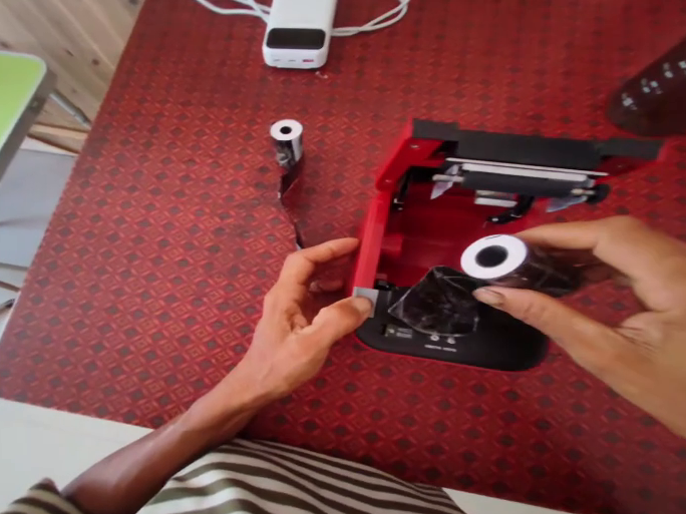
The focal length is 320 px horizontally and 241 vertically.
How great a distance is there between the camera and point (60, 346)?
0.265 m

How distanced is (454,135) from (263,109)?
276 millimetres

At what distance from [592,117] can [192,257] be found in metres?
0.462

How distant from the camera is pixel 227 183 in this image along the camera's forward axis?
33.8 cm

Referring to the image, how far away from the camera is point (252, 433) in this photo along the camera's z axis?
0.274m

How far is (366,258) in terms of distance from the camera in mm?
239

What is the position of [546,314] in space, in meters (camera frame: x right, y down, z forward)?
(0.099, 0.039, 0.181)

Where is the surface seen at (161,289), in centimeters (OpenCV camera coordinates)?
(-18.3, 4.3, 29.4)

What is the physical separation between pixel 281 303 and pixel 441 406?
20.3cm

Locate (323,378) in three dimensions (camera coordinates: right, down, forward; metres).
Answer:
(-0.019, 0.148, 0.289)

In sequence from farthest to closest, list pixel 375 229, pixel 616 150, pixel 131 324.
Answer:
1. pixel 131 324
2. pixel 375 229
3. pixel 616 150

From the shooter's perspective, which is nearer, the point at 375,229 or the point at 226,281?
the point at 375,229

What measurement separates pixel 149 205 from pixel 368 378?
1.056 ft

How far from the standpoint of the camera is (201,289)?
29.9 centimetres

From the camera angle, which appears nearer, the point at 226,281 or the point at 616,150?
the point at 616,150

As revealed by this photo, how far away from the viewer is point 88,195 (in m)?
0.317

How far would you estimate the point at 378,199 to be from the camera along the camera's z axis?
25.7cm

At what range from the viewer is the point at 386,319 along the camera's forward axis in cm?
21.4

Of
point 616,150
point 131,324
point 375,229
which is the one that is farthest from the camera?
point 131,324

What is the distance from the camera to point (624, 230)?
16.0 cm

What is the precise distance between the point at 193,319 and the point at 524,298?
10.42 inches

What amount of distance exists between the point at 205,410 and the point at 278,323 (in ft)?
0.329
